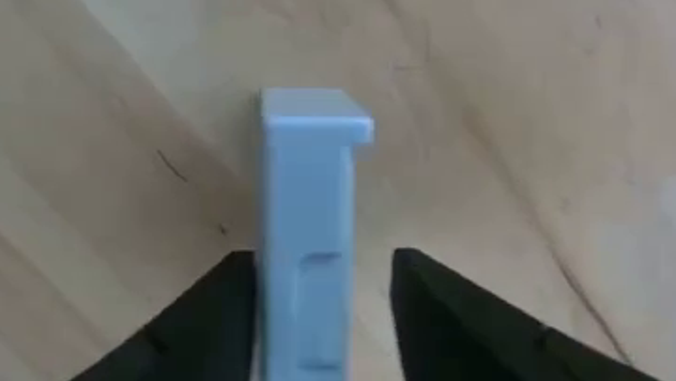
Operator: What depth does the camera see the small white block at (310, 222) at? Round it.
Robot: around 9 centimetres
Operator: Looking at this photo, is point (455, 338) or point (207, 44) farther from where the picture was taken?
Robot: point (207, 44)
Operator: Would point (136, 357) be more than 10 centimetres from the camera in this shot?
Robot: nope
Operator: Relative to the camera, is point (434, 336) farther off than point (198, 143)?
Robot: nope
Operator: So is point (667, 124) further from the camera than 20 centimetres, would you say?
Robot: nope
